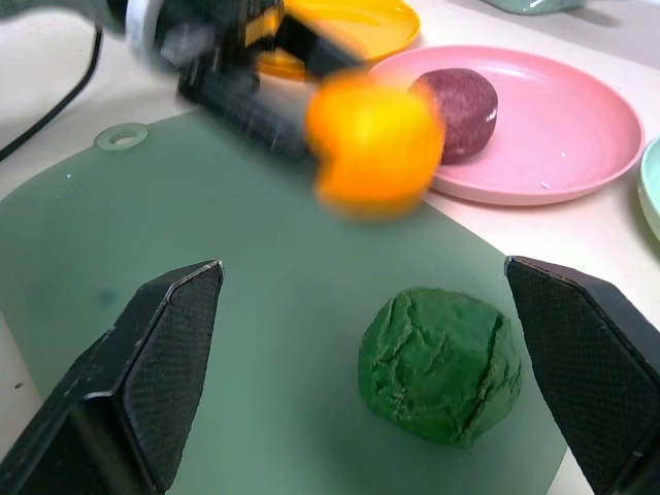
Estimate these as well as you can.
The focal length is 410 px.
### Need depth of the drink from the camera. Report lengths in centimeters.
drink not visible

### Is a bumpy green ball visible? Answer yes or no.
yes

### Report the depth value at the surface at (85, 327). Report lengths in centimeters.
19.2cm

